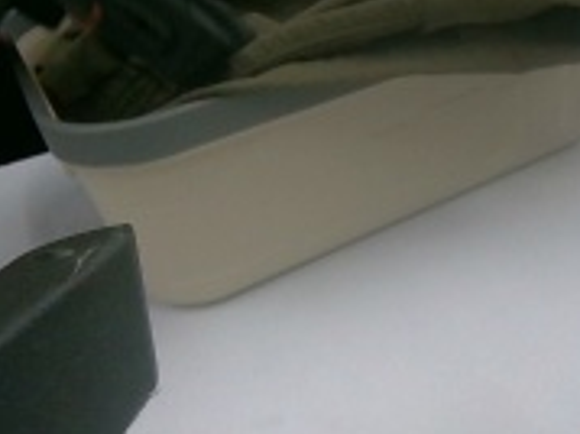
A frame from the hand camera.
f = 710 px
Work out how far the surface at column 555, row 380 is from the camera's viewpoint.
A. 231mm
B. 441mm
A. 231mm
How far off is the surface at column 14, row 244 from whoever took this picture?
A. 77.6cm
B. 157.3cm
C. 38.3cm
C. 38.3cm
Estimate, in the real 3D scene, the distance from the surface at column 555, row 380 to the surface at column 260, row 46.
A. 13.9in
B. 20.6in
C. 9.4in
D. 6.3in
D. 6.3in
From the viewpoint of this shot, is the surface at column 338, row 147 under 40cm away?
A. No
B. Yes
B. Yes
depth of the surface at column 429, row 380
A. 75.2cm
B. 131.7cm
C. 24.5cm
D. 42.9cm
C. 24.5cm
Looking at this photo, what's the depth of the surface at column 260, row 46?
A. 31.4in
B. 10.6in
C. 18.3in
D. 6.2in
B. 10.6in
